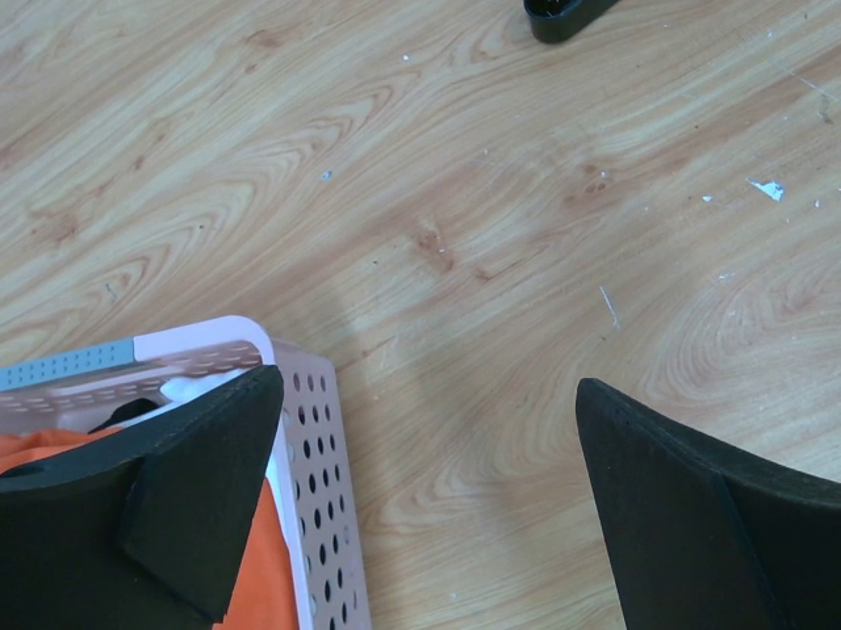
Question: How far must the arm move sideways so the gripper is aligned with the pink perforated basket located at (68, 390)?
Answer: left 179 mm

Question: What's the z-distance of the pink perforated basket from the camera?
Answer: 252 mm

